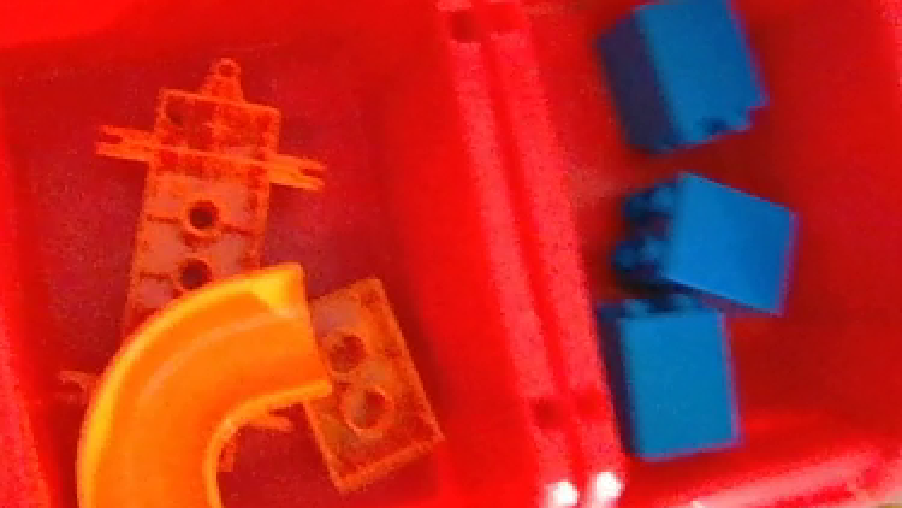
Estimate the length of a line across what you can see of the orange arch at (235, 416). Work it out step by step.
Real size ≈ 6.0 cm
Endpoints: (78, 458), (327, 393)
Apparent size = √((327 - 78)² + (458 - 393)²) = 257 px
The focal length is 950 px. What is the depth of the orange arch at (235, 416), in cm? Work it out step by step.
Distance = focal length × real size / apparent size = 950 × 6.0 / 257 = 22.2 cm
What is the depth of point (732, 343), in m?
0.30
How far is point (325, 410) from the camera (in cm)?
25.1
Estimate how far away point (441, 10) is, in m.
0.21
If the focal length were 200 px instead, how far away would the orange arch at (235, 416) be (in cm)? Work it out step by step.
Distance = focal length × real size / apparent size = 200 × 6.0 / 257 = 4.7 cm
